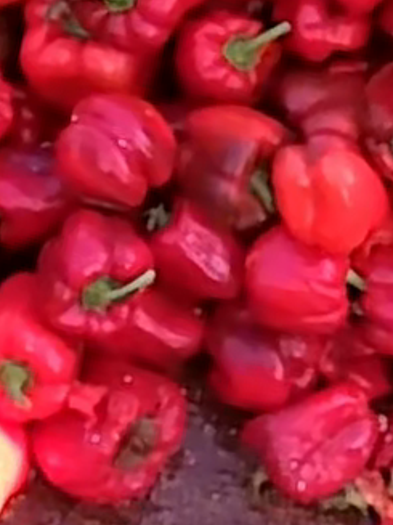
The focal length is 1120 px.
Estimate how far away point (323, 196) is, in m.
0.708
